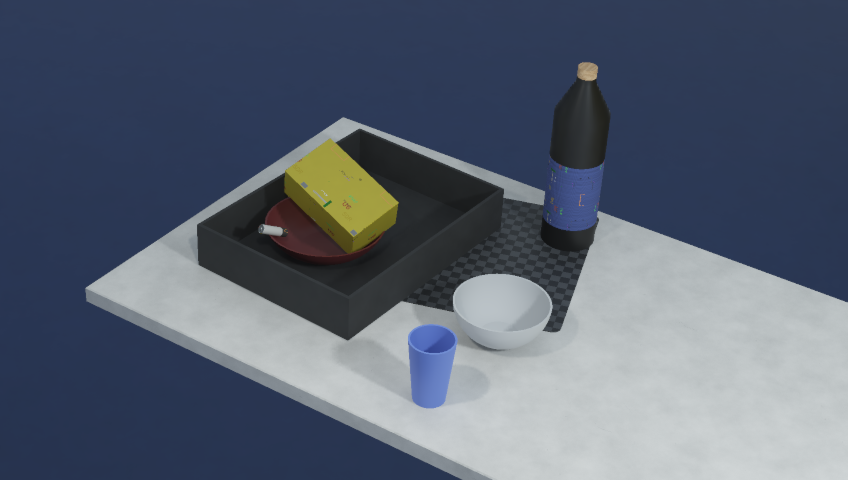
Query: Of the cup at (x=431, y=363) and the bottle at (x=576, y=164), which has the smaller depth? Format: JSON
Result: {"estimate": "cup"}
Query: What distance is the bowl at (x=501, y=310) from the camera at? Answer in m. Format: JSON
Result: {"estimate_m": 2.3}
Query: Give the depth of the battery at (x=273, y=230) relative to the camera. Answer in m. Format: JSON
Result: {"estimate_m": 2.3}
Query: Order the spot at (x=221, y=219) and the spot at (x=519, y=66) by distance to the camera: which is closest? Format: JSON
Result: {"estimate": "spot at (x=221, y=219)"}
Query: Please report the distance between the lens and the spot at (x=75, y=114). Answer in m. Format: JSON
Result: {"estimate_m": 4.6}
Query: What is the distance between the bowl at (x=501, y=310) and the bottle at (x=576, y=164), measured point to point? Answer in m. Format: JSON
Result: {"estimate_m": 0.3}
